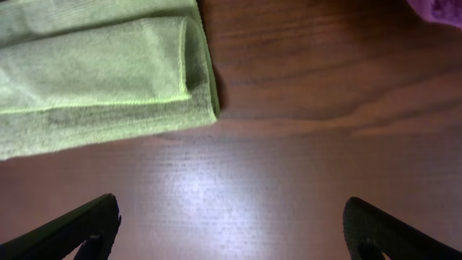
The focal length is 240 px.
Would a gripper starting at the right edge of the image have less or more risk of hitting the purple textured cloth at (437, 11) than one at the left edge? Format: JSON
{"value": "more"}

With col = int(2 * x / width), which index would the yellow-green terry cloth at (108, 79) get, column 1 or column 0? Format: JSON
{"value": "column 0"}

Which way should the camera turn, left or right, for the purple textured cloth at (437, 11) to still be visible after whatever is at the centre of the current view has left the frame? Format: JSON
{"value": "right"}

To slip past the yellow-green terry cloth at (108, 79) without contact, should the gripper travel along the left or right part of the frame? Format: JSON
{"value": "right"}

